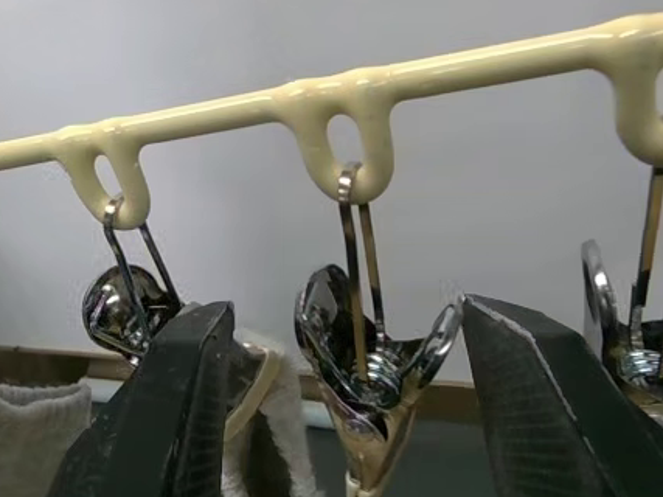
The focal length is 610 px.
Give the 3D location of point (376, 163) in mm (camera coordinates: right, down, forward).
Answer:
(9, -17, 121)

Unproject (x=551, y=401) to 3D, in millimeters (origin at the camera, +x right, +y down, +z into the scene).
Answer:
(26, 18, 74)

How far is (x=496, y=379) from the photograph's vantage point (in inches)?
3.70

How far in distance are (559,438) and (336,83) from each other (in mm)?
72

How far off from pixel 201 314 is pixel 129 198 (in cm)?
5.8

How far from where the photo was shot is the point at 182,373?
0.075 m

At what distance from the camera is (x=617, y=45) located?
10.2 cm

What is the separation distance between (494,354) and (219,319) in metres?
0.042

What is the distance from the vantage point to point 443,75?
0.110 metres

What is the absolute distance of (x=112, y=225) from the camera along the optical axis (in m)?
0.146

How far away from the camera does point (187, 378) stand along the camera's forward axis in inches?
2.92

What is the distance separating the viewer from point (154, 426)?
67mm

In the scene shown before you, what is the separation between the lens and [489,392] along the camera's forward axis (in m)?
0.097

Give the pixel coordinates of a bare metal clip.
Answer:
[371,385]
